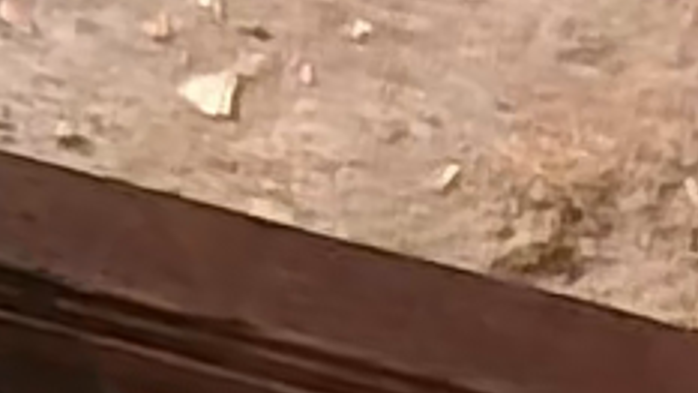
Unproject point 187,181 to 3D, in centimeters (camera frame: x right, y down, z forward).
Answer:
(-6.1, -0.6, 67.8)

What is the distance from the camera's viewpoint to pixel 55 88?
698 mm

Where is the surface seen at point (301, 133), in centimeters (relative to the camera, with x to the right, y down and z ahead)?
(-1.8, -2.4, 68.6)

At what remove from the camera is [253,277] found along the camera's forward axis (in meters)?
0.561

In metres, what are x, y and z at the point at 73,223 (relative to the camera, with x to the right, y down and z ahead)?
(-0.087, 0.009, 0.570)

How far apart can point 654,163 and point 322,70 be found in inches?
5.37

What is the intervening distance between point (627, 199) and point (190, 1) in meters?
0.195

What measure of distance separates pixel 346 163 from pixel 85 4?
13.2cm

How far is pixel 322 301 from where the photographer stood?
1.829ft

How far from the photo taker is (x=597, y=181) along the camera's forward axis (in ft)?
2.203

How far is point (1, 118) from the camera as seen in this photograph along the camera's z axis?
2.245ft

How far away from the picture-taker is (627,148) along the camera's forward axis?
0.679 metres

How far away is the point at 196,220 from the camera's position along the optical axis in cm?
57.3

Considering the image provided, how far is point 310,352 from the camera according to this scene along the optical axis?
1.818 ft

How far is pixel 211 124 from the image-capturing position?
2.264 feet

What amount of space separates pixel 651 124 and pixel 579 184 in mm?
42
